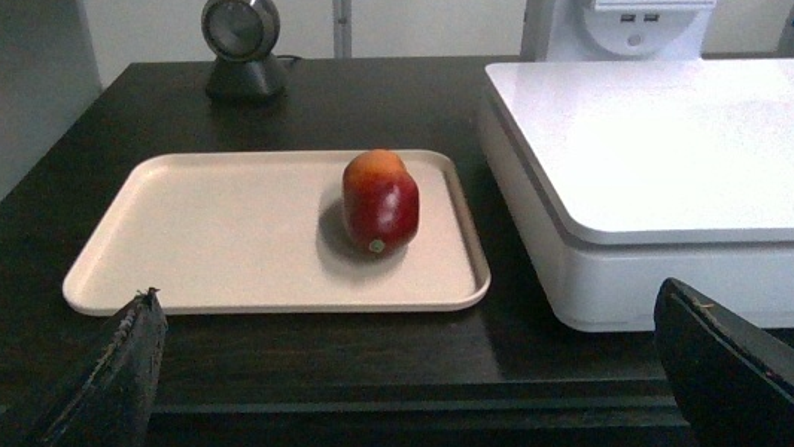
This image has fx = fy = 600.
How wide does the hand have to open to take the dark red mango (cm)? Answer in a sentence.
To grasp the dark red mango, the gripper must open about 5.6 cm.
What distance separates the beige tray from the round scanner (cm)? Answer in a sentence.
The direct distance between the beige tray and the round scanner works out to 32.6 cm.
